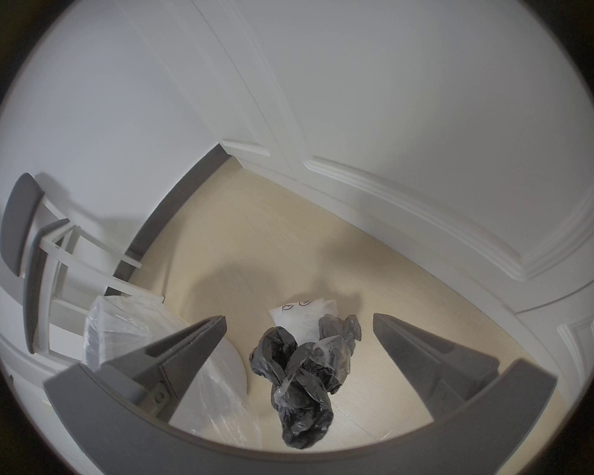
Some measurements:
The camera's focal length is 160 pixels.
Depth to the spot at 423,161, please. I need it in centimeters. The camera is 9.5 centimeters from the spot at 423,161.
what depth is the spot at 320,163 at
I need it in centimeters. It's about 20.5 centimeters away.
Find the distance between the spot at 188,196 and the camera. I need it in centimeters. 68.8 centimeters.
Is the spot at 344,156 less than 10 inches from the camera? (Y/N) Y
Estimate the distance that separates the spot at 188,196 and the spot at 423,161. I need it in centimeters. My estimate is 88.0 centimeters.
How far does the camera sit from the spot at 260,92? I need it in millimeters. 153 millimeters, roughly.
